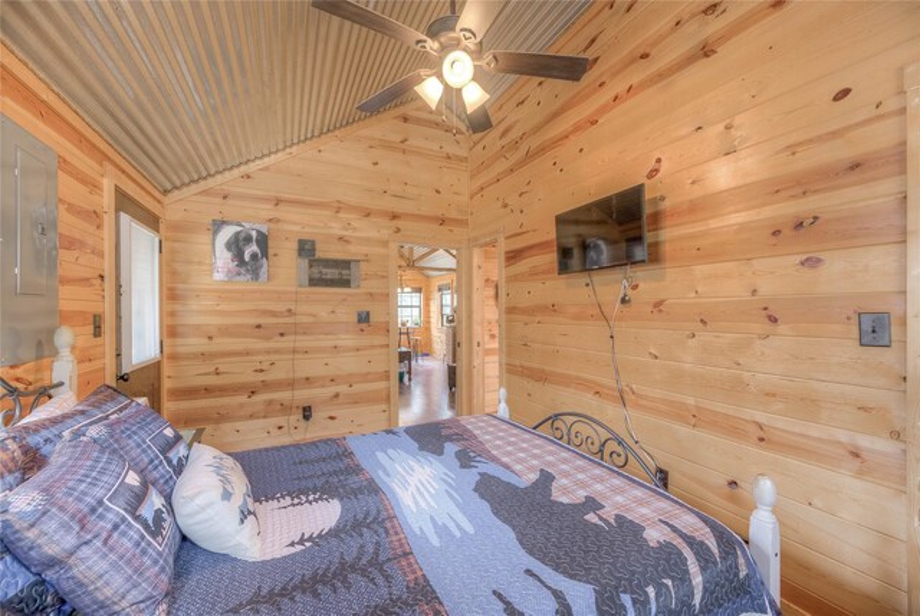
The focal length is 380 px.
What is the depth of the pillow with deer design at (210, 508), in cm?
110.3
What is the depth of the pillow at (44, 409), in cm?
130.7
